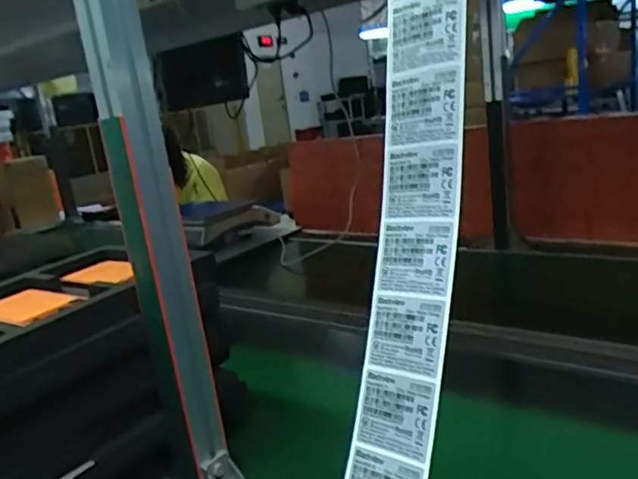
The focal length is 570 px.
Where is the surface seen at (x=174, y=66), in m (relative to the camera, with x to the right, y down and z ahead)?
(-0.397, -0.476, 1.568)

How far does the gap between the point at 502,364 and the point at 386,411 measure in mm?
1374

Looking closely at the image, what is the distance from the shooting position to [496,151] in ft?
4.136

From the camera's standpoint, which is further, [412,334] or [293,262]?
[293,262]

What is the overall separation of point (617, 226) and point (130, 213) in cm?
110.2

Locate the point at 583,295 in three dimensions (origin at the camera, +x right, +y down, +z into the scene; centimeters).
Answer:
(61.0, 13.0, 131.3)

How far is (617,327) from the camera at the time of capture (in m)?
1.295

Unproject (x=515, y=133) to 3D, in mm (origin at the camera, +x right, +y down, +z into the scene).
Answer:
(432, -232, 1253)

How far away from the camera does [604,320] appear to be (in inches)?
51.43

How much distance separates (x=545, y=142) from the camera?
125.6cm

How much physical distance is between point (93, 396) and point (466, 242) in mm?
959

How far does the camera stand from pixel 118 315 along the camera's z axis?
0.580 m

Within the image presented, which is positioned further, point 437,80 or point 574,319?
point 574,319

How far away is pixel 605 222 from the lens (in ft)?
4.179

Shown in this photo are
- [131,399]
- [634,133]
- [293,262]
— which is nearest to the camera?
[131,399]

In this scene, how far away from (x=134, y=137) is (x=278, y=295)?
41.67 inches

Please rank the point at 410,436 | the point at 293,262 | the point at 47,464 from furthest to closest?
the point at 293,262 → the point at 47,464 → the point at 410,436

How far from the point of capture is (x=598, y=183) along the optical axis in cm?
126.0

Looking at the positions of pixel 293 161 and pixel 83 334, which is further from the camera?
pixel 293 161

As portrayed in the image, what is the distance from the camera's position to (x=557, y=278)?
1324mm

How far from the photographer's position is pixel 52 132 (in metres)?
2.414

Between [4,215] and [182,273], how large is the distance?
2089 mm

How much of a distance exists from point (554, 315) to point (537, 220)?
228 millimetres
